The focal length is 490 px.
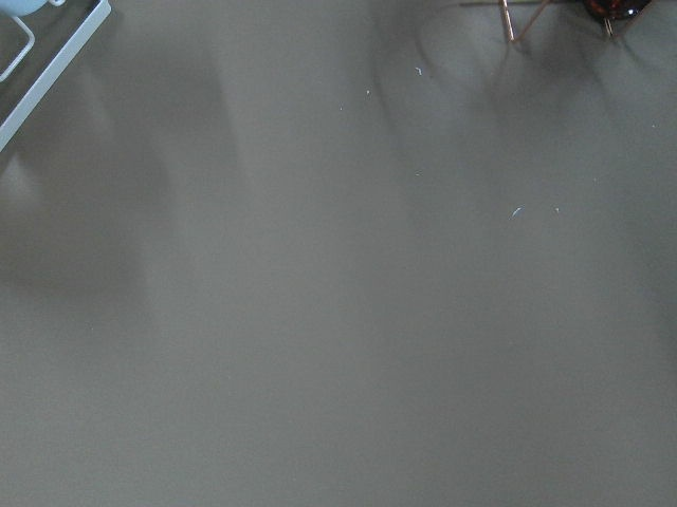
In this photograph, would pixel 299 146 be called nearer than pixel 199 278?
No

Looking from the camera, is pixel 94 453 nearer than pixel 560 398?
Yes

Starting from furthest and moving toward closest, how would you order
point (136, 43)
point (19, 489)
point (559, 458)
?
point (136, 43) → point (559, 458) → point (19, 489)

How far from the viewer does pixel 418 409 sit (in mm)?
348

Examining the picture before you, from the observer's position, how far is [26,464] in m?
0.319

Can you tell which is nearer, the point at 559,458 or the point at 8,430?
the point at 8,430

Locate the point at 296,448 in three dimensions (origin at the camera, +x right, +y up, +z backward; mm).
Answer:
(-29, -131, -336)

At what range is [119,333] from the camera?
1.112 ft

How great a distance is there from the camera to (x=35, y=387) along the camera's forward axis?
32.8 cm

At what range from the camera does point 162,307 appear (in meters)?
0.345

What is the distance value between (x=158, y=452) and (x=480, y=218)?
0.933 ft

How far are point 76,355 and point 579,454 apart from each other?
1.177 feet

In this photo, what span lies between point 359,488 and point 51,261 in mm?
265

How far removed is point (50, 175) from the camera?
0.354 meters

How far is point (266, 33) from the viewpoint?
389mm

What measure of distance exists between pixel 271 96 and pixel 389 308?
0.610ft

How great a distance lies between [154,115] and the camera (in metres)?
0.369

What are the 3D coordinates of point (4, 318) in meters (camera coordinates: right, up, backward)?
(-0.228, -0.042, -0.334)

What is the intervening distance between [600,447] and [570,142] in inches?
9.21

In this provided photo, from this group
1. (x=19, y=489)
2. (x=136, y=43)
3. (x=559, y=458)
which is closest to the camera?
(x=19, y=489)

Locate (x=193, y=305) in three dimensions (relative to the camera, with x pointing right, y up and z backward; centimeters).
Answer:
(-10.3, -3.5, -34.7)

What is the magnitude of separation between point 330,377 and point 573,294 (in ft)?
0.638

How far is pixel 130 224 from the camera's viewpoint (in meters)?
0.353
